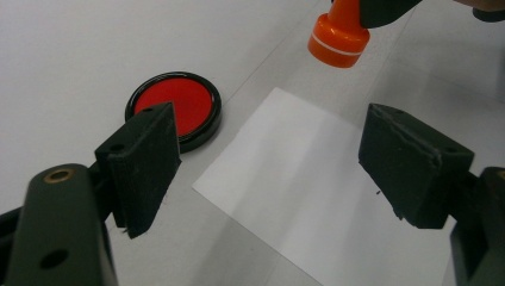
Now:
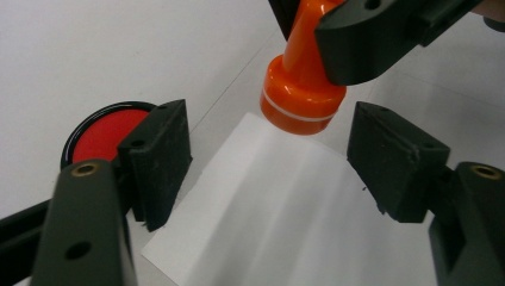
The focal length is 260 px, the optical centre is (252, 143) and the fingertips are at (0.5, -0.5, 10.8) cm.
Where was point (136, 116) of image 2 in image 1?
[184, 84]
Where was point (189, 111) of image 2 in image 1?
[225, 84]
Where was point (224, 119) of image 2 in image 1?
[256, 91]
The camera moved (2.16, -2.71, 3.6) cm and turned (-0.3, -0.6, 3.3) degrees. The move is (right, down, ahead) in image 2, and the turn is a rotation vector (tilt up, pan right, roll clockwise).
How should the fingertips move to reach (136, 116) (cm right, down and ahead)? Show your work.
In image 1: (184, 84)
Lens distortion: small
Corrected for the turn = (184, 84) rotated by (0.3, 0.6, -3.3) degrees = (184, 87)
Parallax in x = 184 - 136 = 48 px
Pixels from centre = 184 - 252 = -68 px
Depth = (focal length * move right - pixels from centre * move ahead) / parallax = (260 * 2.16 - (-68) * 3.6) / 48 = (561.6 - (-244.8)) / 48 = 806.4 / 48 = 16.8 cm
Right of the camera = (x - centre x) * depth / focal length = (136 - 252) * 16.8 / 260 = -7.5 cm
Down from the camera = (y - centre y) * depth / focal length = (116 - 143) * 16.8 / 260 = -1.7 cm
From the fingertips = (right, down, depth) - fingertips = (-7.5, -1.7, 16.8) - (0.5, -0.5, 10.8) = (-8.0, -1.2, 6.0) cm
Is that point where the fingertips would close? no
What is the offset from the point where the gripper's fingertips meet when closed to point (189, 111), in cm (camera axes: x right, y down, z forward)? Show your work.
In image 1: (225, 84)
Lens distortion: small
Corrected for the turn = (225, 84) rotated by (0.3, 0.6, -3.3) degrees = (224, 84)
Parallax in x = 224 - 189 = 35 px
Pixels from centre = 224 - 252 = -28 px
Depth = (focal length * move right - pixels from centre * move ahead) / parallax = (260 * 2.16 - (-28) * 3.6) / 35 = (561.6 - (-100.8)) / 35 = 662.4 / 35 = 18.9 cm
Right of the camera = (x - centre x) * depth / focal length = (189 - 252) * 18.9 / 260 = -4.6 cm
Down from the camera = (y - centre y) * depth / focal length = (111 - 143) * 18.9 / 260 = -2.3 cm
From the fingertips = (right, down, depth) - fingertips = (-4.6, -2.3, 18.9) - (0.5, -0.5, 10.8) = (-5.1, -1.8, 8.1) cm
Is that point where the fingertips would close? no
